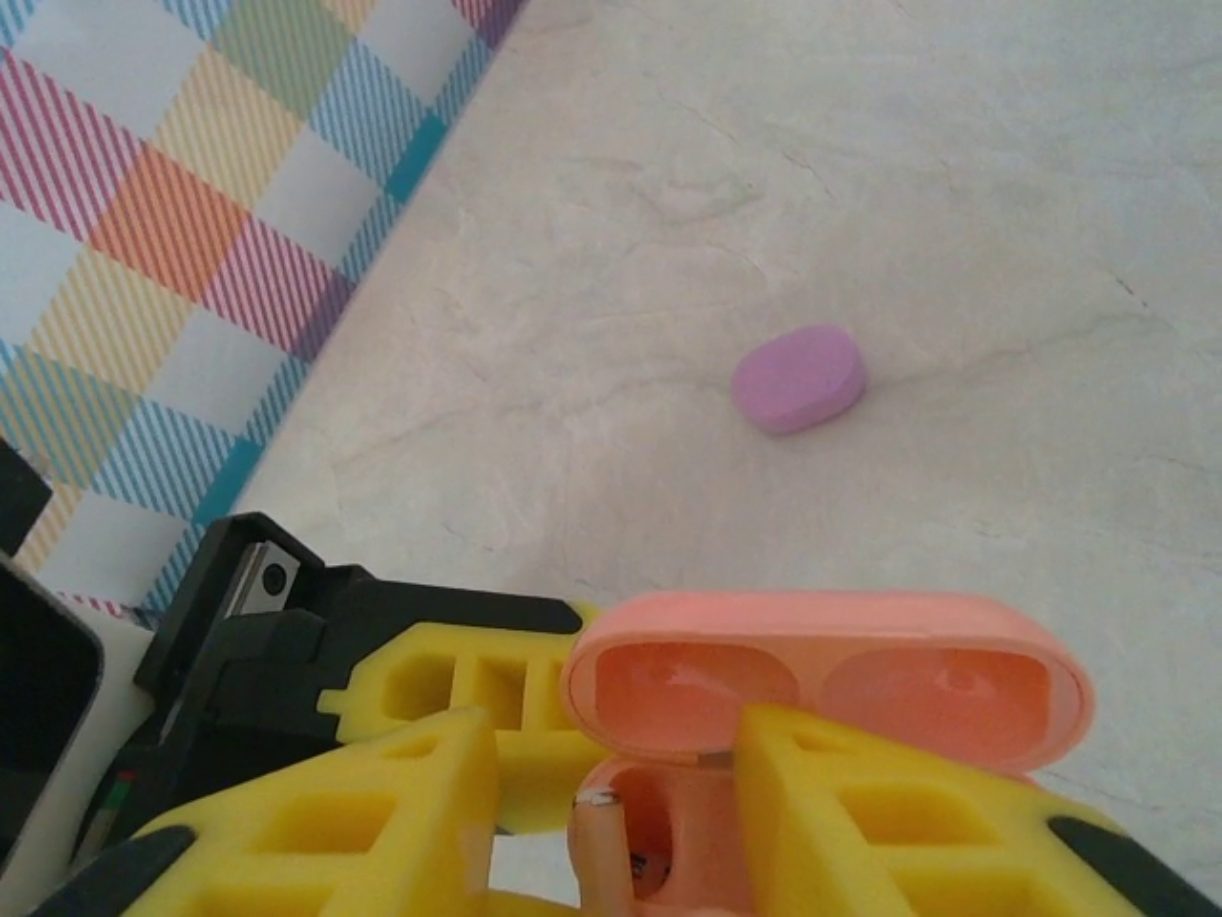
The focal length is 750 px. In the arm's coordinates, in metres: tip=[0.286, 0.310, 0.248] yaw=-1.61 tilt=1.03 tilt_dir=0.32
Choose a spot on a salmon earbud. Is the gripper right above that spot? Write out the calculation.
Salmon earbud: pixel (600, 856)
Spot straight below the gripper: (621, 745)
Error right in the image ≈ -0.001 m
Error up in the image ≈ -0.012 m
Image right, in the arm's axes = (cos(yaw), sin(yaw)) = (cos(-1.61), sin(-1.61)) = (-0.039, -0.999)
Image up, in the arm's axes = (-sin(yaw), cos(yaw)) = (0.999, -0.039)
Move = error right × image right + error up × image up = -0.001 × (-0.039, -0.999) + (-0.012) × (0.999, -0.039) = (-0.012, 0.001) m
Target = tip + move = (0.286, 0.310) + (-0.012, 0.001) = (0.274, 0.311) m
Length of the move = √((-0.012)² + 0.001²) = 0.012 m
Lined up (within 0.02 m)? 0.012 < 0.02, so yes
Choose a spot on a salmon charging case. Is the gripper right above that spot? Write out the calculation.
Salmon charging case: pixel (831, 684)
Spot straight below the gripper: (621, 745)
Error right in the image ≈ 0.027 m
Error up in the image ≈ 0.005 m
Image right, in the arm's axes = (cos(yaw), sin(yaw)) = (cos(-1.61), sin(-1.61)) = (-0.039, -0.999)
Image up, in the arm's axes = (-sin(yaw), cos(yaw)) = (0.999, -0.039)
Move = error right × image right + error up × image up = 0.027 × (-0.039, -0.999) + 0.005 × (0.999, -0.039) = (0.004, -0.027) m
Target = tip + move = (0.286, 0.310) + (0.004, -0.027) = (0.290, 0.283) m
Length of the move = √(0.004² + (-0.027)²) = 0.027 m
Lined up (within 0.02 m)? 0.027 ≥ 0.02, so no
